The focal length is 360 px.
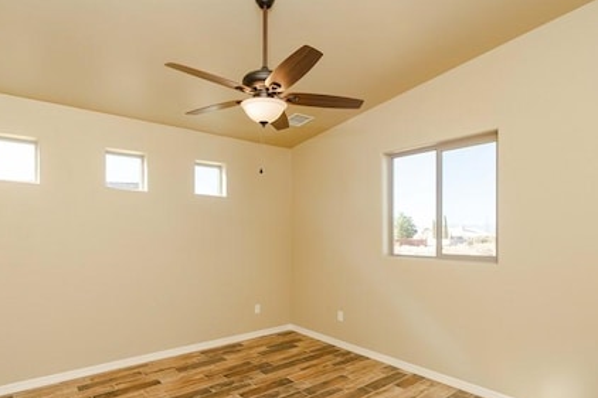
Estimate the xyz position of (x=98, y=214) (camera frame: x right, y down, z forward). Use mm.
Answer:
(-2138, 179, 3667)

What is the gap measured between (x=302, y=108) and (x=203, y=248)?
6.87 ft

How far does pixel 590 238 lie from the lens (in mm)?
2720

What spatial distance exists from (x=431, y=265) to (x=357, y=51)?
214 centimetres

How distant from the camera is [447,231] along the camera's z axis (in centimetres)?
371

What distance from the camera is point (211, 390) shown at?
3141 mm

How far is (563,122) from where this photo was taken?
2.91 meters

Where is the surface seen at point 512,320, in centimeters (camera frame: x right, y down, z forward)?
(179, 105, 306)

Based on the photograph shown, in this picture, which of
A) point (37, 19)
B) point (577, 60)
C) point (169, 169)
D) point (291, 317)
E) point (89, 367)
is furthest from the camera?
point (291, 317)

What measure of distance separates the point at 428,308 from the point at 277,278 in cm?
229

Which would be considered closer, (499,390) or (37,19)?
(37,19)

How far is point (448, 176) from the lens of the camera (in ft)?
12.4

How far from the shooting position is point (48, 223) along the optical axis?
11.0ft

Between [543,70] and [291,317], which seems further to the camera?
[291,317]

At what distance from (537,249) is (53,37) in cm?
399

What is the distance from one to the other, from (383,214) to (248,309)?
88.5 inches

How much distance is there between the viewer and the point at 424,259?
3.73 m

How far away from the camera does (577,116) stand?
285 cm

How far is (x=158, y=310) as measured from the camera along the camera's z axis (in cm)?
399

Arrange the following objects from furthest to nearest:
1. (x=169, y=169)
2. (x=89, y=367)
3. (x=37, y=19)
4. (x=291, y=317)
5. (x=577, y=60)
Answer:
(x=291, y=317) → (x=169, y=169) → (x=89, y=367) → (x=577, y=60) → (x=37, y=19)

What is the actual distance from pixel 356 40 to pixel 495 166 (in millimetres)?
1670

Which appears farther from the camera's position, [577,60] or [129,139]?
[129,139]

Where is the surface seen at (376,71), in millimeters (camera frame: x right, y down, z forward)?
(697, -1159, 3523)
